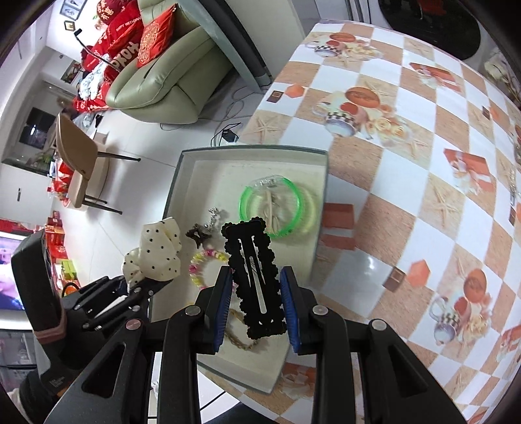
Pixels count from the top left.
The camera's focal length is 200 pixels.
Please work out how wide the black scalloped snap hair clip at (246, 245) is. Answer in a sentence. Width-wise, the black scalloped snap hair clip at (246, 245) comes in at 2.6 cm.
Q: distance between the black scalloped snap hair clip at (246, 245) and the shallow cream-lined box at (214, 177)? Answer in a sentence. The vector from the black scalloped snap hair clip at (246, 245) to the shallow cream-lined box at (214, 177) has a length of 19.0 cm.
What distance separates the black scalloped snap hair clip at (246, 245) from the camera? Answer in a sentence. The black scalloped snap hair clip at (246, 245) is at a depth of 12.4 cm.
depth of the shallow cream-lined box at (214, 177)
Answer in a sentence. The z-distance from the camera to the shallow cream-lined box at (214, 177) is 28.7 cm.
